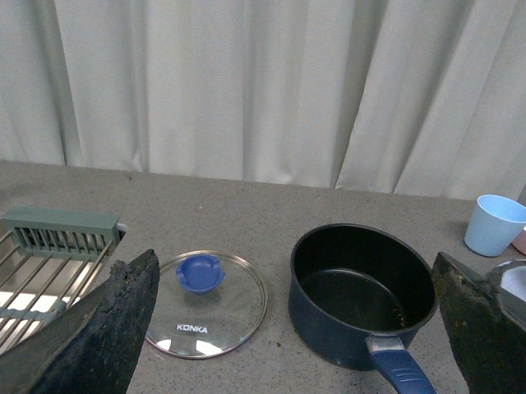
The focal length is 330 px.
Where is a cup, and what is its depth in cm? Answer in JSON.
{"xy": [497, 221], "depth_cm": 50.9}
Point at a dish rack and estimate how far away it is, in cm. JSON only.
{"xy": [55, 250], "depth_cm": 60.0}
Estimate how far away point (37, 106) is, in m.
0.645
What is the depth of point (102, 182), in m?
0.672
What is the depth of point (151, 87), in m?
0.610
